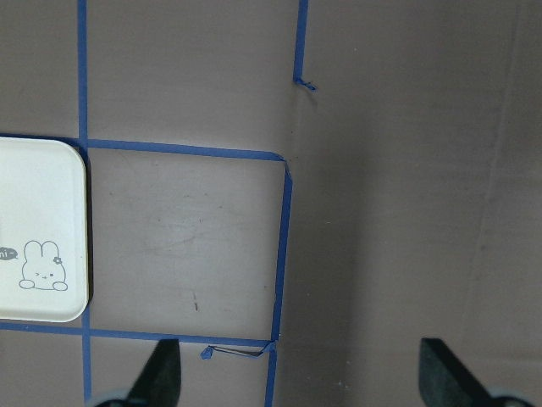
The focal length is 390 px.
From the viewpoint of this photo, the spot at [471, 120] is 17.8 inches away.
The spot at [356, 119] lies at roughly 17.7 inches from the camera.
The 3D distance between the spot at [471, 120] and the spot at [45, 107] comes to 19.2 inches.
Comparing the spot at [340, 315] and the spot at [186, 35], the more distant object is the spot at [340, 315].
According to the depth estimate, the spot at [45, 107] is 17.5 inches from the camera.
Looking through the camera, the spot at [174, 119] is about 17.7 inches away.
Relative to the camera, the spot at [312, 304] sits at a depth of 19.5 inches.
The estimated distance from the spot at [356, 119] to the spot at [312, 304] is 9.2 inches.
